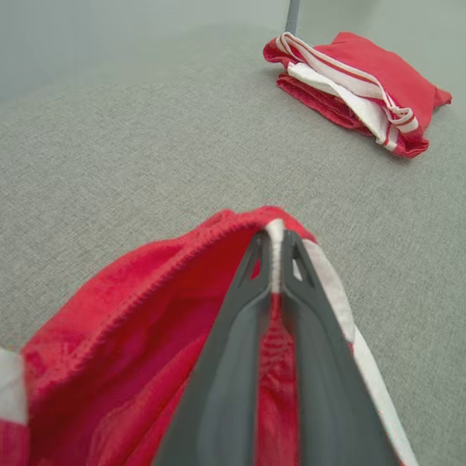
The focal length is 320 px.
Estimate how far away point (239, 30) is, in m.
0.433
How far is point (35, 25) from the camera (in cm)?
48.5
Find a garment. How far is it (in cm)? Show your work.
Position in the image: (347, 76)
Endpoints: (272, 39), (429, 122)
Apparent span = sqrt((429 - 272)^2 + (122 - 39)^2) = 178 px
Actual span: about 18.1 cm
Depth = focal length * actual span / apparent span = 320 * 18.1 / 178 = 32.5 cm
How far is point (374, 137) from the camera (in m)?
0.307
